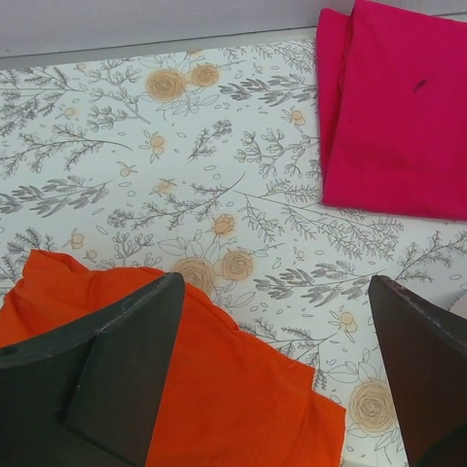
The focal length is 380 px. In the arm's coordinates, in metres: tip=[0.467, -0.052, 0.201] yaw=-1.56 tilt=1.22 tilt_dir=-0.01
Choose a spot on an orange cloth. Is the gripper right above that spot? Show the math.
Orange cloth: at (240, 406)
Going straight down, the gripper lands at: (265, 331)
Gap right in the image ≈ -0.017 m
Gap up in the image ≈ -0.055 m
Image right, in the arm's axes = (cos(yaw), sin(yaw)) = (cos(-1.56), sin(-1.56)) = (0.011, -1.000)
Image up, in the arm's axes = (-sin(yaw), cos(yaw)) = (1.000, 0.011)
Move = gap right · image right + gap up · image up = -0.017 · (0.011, -1.000) + (-0.055) · (1.000, 0.011) = (-0.055, 0.016) m
Target = tip + move = (0.467, -0.052) + (-0.055, 0.016) = (0.412, -0.036) m
Length of the move = √((-0.055)² + 0.016²) = 0.057 m
Lined up (within 0.02 m)? 0.057 ≥ 0.02, so no
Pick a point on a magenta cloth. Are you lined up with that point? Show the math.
Magenta cloth: at (448, 116)
Going straight down, the gripper lands at: (265, 331)
Gap right in the image ≈ 0.169 m
Gap up in the image ≈ 0.199 m
Image right, in the arm's axes = (cos(yaw), sin(yaw)) = (cos(-1.56), sin(-1.56)) = (0.011, -1.000)
Image up, in the arm's axes = (-sin(yaw), cos(yaw)) = (1.000, 0.011)
Move = gap right · image right + gap up · image up = 0.169 · (0.011, -1.000) + 0.199 · (1.000, 0.011) = (0.201, -0.167) m
Target = tip + move = (0.467, -0.052) + (0.201, -0.167) = (0.668, -0.219) m
Length of the move = √(0.201² + (-0.167)²) = 0.261 m
Lined up (within 0.02 m)? 0.261 ≥ 0.02, so no
